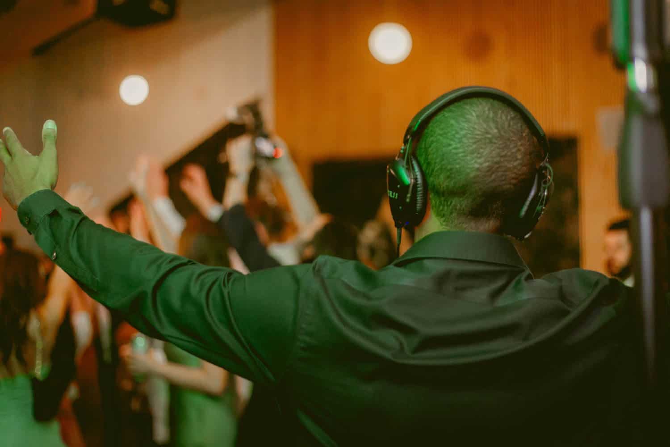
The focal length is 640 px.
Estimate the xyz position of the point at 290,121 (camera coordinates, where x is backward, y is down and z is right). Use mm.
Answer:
(-4988, -796, -348)

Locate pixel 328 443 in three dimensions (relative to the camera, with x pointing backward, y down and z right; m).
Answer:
(-0.81, 0.28, -0.01)

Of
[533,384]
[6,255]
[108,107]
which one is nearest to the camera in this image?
[533,384]

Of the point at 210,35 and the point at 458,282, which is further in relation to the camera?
the point at 210,35

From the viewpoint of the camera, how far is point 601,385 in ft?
2.59

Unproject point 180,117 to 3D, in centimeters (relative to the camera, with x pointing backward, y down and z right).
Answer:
(-447, -74, -108)

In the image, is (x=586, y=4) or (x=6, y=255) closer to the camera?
(x=6, y=255)

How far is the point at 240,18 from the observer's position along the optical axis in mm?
4797

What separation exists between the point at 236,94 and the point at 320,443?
13.5 feet

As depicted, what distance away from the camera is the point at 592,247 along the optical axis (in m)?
4.05

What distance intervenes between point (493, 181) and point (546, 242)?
137 inches

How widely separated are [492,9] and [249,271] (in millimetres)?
3132

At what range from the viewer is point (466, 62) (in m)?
4.45

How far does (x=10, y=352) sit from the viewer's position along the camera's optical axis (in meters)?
2.02

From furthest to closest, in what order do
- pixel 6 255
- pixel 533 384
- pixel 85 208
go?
pixel 6 255
pixel 85 208
pixel 533 384

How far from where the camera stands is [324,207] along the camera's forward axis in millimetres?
4715

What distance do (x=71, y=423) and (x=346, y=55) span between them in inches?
134

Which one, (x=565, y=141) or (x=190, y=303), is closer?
(x=190, y=303)

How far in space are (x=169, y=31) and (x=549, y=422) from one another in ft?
13.6

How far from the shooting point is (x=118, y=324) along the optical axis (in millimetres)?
3129

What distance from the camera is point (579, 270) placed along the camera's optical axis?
0.87m

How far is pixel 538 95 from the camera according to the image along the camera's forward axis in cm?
423

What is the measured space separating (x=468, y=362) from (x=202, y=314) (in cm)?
34
